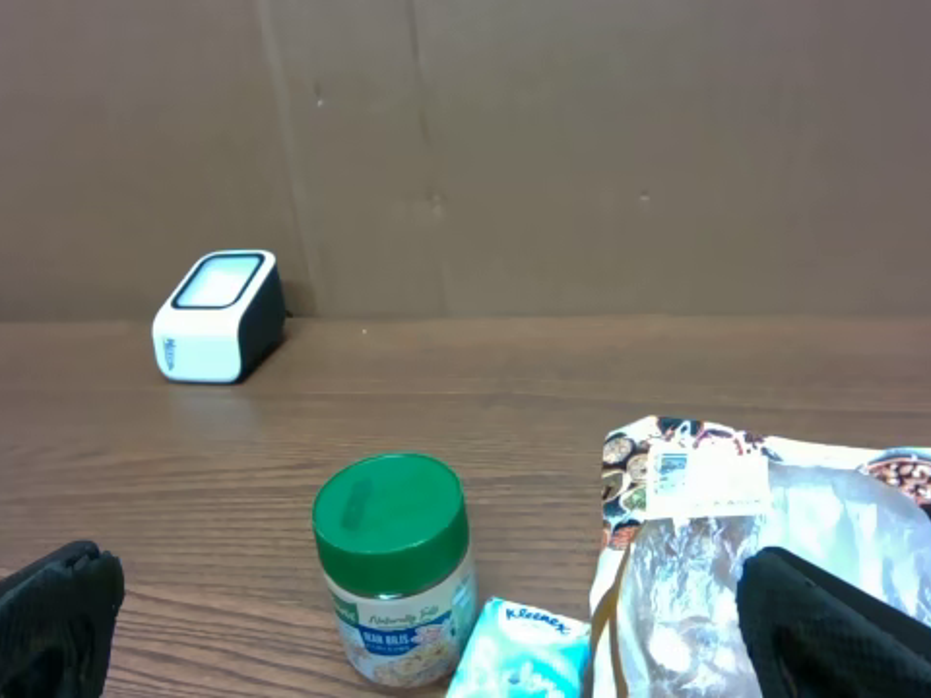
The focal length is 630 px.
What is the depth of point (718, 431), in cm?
29.5
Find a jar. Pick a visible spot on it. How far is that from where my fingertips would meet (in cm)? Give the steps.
Where the fingertips would meet: at (441, 577), depth ≈ 9.5 cm
Jar: at (390, 503), depth ≈ 26.9 cm
Ahead = object depth - fingertip depth = 26.9 - 9.5 = 17.4 cm
Right of the fingertips ≈ -2.2 cm
Down from the fingertips ≈ 3.2 cm
Distance = √(ahead² + right² + down²) = √(17.4² + (-2.2)² + 3.2²) = 17.8 cm
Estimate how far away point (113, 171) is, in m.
0.680
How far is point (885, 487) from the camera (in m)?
0.242
